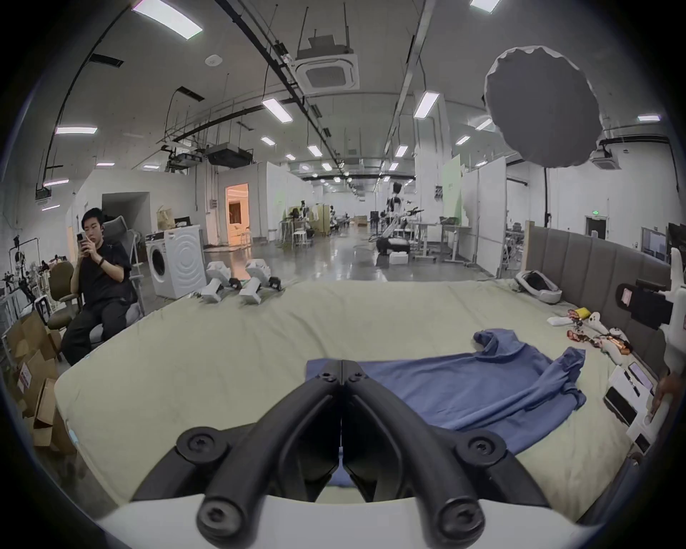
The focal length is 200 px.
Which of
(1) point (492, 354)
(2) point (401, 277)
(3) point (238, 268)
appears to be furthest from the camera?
(3) point (238, 268)

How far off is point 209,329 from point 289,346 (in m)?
0.32

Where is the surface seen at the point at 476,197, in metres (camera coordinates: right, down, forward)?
(2.439, -1.420, 3.019)

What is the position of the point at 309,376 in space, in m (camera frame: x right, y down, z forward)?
(-0.072, 0.219, 0.401)

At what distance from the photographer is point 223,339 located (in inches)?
20.74

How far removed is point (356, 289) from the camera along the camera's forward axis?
95.4 centimetres

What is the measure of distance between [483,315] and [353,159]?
8.04m

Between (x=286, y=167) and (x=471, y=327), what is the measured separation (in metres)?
8.38

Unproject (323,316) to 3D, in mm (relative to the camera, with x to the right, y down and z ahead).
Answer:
(-69, 142, 697)

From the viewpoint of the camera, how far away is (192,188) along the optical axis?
18.689 feet

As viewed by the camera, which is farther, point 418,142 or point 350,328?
point 418,142

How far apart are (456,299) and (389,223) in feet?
12.88

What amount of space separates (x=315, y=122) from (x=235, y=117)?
9.770 feet

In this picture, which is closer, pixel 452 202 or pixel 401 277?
pixel 401 277

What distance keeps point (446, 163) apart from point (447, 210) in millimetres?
1109

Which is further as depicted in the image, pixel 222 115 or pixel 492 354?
pixel 222 115

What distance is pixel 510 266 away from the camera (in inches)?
128.60

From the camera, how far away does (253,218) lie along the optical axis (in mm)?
6811

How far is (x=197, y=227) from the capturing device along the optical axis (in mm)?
2141

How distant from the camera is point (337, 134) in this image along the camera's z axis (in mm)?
6645

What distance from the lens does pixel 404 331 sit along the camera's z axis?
1.904ft

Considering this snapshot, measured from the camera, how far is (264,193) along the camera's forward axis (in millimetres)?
6508

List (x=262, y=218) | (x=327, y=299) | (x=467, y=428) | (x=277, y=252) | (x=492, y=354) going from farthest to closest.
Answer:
(x=262, y=218) > (x=277, y=252) > (x=327, y=299) > (x=492, y=354) > (x=467, y=428)
